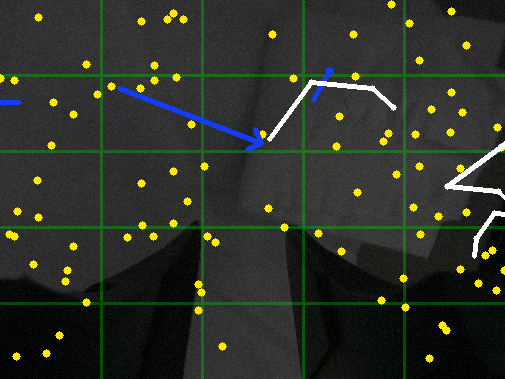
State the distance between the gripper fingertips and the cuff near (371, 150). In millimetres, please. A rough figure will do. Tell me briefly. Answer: Distance from the fingertips to the cuff near (371, 150): 144 mm.
